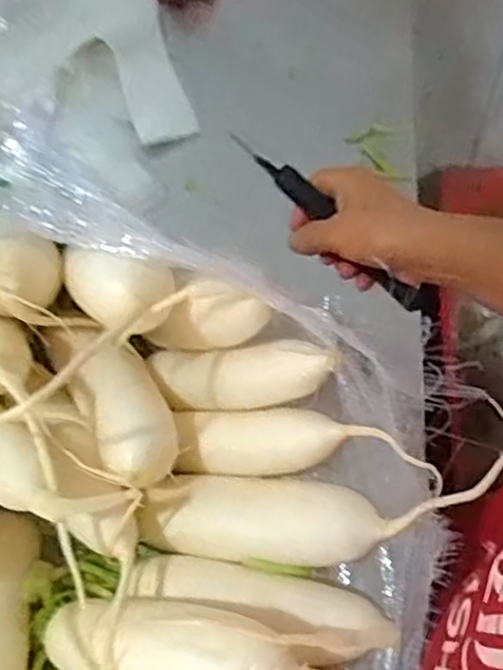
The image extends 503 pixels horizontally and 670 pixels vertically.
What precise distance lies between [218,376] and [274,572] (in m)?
0.14

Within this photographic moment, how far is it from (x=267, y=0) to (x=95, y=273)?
0.52 meters

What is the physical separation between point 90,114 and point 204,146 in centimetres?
10.6

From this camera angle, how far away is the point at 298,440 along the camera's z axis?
45.5 centimetres

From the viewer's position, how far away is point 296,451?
1.497 ft

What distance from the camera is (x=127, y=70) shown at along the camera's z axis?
2.379 ft

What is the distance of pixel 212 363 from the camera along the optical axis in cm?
49.3

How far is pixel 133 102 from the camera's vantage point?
0.71 meters

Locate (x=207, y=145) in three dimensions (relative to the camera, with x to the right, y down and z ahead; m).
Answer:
(-0.040, -0.176, 0.704)

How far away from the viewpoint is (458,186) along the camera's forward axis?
1261mm

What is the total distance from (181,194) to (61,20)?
0.22 meters

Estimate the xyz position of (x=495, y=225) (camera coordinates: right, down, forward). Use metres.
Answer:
(0.150, -0.064, 0.424)

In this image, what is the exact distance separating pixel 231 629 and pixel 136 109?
510 millimetres

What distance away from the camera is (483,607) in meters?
0.28

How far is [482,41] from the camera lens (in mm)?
1103

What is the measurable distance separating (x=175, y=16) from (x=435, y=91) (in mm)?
560

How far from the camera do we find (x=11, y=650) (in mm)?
429

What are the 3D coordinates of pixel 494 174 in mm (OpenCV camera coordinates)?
(441, -280, 1269)
